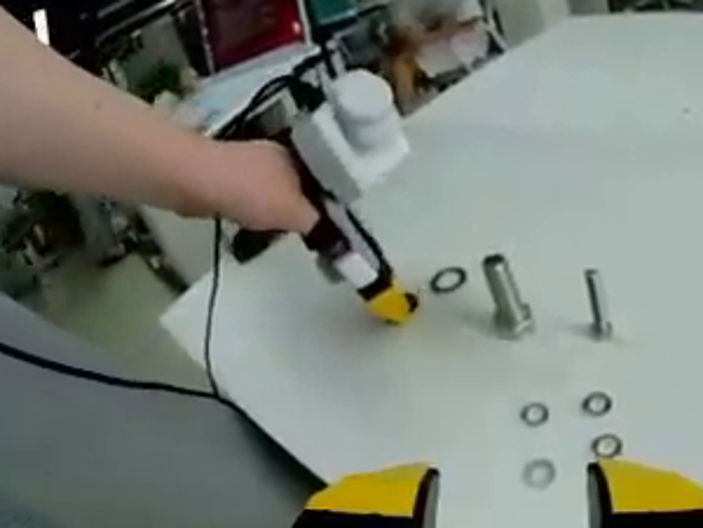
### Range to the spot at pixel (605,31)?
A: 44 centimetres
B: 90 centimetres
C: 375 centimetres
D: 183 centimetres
B

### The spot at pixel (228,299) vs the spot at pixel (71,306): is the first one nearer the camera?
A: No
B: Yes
B

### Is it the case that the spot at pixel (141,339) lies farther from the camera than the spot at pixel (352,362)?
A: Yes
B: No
A

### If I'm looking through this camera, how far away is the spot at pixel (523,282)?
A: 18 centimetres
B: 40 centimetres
B

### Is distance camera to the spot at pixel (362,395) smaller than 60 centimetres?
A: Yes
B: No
A

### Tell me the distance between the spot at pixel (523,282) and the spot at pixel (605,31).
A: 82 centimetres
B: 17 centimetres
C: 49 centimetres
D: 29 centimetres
A

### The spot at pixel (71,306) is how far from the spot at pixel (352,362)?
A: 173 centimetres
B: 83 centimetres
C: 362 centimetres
C

